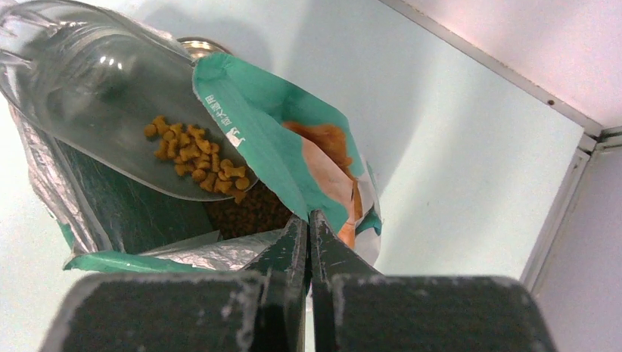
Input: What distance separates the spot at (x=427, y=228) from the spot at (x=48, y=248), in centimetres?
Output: It comes to 53.9 centimetres.
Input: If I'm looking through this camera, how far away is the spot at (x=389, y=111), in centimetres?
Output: 50.7 centimetres or so.
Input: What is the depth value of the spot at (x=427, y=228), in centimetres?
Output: 50.5 centimetres.
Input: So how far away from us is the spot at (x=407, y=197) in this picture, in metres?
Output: That's 0.503 metres.
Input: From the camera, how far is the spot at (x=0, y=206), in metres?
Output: I'd estimate 0.427 metres.
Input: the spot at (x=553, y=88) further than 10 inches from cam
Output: yep
